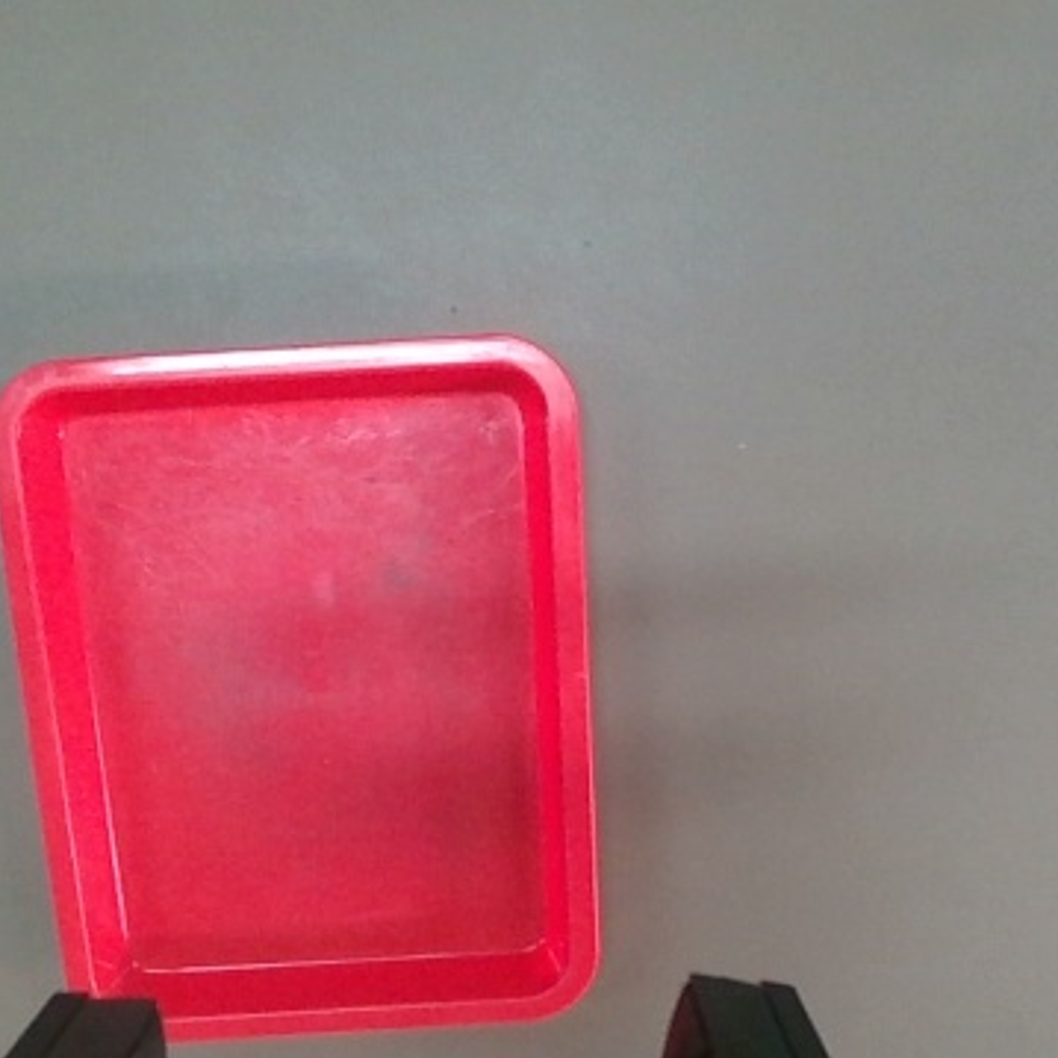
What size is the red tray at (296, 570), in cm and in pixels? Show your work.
True size ≈ 32.9 cm
Edge pixels: (280, 352), (318, 1028)
Apparent size = √((318 - 280)² + (1028 - 352)²) = 677 px
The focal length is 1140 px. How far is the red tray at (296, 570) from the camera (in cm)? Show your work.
Distance = focal length · true size / apparent size = 1140 · 32.9 / 677 = 55.4 cm
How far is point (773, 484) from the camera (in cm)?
54.9
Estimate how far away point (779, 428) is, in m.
0.543
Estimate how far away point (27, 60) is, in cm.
50.3
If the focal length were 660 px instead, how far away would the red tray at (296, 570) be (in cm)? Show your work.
Distance = focal length · true size / apparent size = 660 · 32.9 / 677 = 32.1 cm
